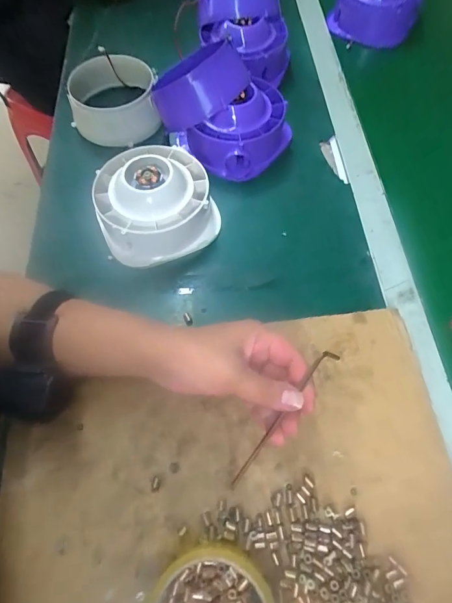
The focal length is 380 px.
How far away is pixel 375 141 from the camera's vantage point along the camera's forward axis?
3.123 feet

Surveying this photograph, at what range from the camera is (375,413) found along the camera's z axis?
13.76 inches

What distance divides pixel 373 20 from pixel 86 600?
0.859m

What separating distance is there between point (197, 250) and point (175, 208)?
0.059 m

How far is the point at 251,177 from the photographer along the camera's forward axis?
0.498 m

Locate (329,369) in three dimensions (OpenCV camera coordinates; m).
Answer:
(0.101, 0.066, 0.368)

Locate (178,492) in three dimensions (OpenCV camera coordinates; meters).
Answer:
(-0.042, 0.167, 0.327)

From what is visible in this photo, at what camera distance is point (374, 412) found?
1.148 ft

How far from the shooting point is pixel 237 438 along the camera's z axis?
34.5 centimetres

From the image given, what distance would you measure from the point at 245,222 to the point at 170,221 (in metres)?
0.101

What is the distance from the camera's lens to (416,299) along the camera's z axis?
0.416 m

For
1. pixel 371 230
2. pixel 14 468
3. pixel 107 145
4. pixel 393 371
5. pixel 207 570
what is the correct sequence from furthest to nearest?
pixel 107 145
pixel 371 230
pixel 393 371
pixel 14 468
pixel 207 570

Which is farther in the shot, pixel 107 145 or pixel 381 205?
pixel 107 145

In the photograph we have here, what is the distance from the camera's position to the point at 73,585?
0.302 metres

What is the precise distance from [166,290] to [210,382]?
158 mm

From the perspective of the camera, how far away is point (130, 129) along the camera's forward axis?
50.7 cm

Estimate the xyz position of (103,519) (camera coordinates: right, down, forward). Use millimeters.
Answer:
(-104, 185, 319)

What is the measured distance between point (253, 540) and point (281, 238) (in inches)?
12.07

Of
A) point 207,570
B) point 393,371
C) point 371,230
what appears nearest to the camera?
point 207,570

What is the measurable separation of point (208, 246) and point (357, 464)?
0.908 feet

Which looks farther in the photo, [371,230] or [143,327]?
[371,230]

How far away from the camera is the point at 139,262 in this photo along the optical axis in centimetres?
43.0

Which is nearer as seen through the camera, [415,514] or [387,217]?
[415,514]
